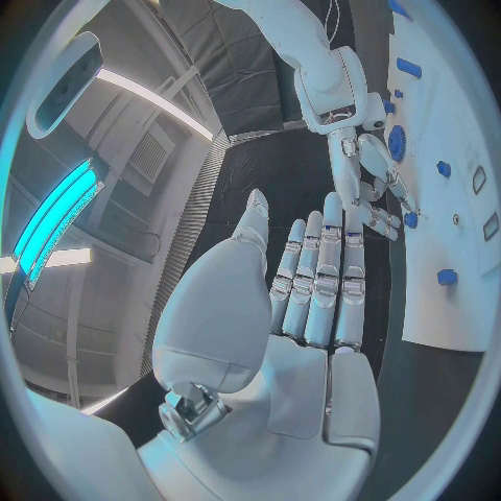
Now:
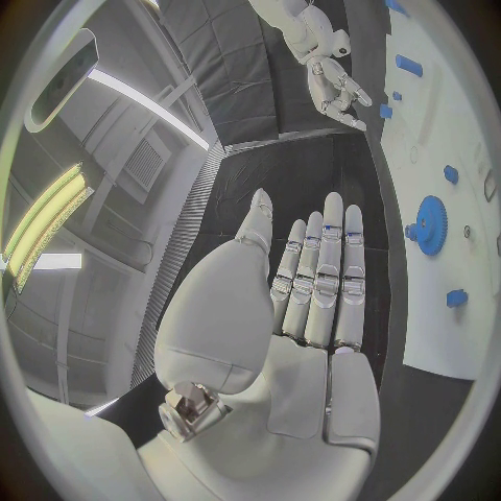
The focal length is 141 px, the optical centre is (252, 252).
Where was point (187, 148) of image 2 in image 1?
[190, 139]
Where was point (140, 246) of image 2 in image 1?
[147, 238]
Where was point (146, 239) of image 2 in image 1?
[153, 231]
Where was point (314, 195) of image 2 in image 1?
[318, 185]
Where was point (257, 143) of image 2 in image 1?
[262, 132]
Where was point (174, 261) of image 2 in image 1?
[181, 251]
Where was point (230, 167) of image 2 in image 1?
[235, 157]
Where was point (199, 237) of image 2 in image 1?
[206, 227]
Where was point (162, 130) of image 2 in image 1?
[165, 122]
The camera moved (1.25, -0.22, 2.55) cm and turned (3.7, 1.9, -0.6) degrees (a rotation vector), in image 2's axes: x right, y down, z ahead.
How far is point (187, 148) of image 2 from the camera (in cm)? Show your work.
In image 1: (190, 139)
Lens distortion: too large to triangulate
Depth ≈ 212.3 cm
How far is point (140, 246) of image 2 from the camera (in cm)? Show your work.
In image 1: (147, 238)
Lens distortion: too large to triangulate
Depth ≈ 154.7 cm
